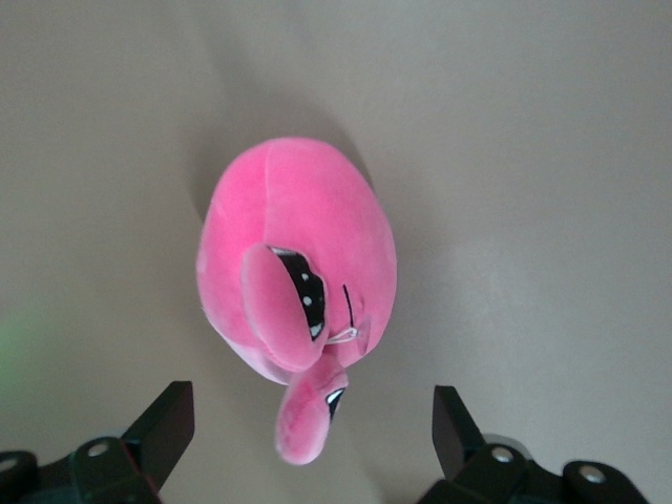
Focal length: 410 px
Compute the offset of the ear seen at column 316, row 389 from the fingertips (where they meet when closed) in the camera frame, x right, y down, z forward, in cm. (-0.1, 0.6, 4.4)
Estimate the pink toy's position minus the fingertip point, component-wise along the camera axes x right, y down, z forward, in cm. (-0.9, -6.0, 2.5)
